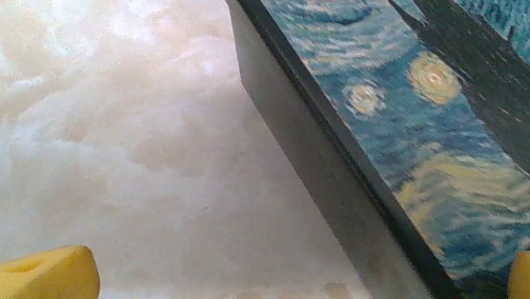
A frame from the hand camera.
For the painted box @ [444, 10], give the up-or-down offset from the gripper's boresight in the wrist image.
up 4.7 centimetres

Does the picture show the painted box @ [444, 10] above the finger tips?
yes

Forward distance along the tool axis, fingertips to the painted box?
5.7 centimetres

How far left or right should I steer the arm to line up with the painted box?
right 4.2 centimetres

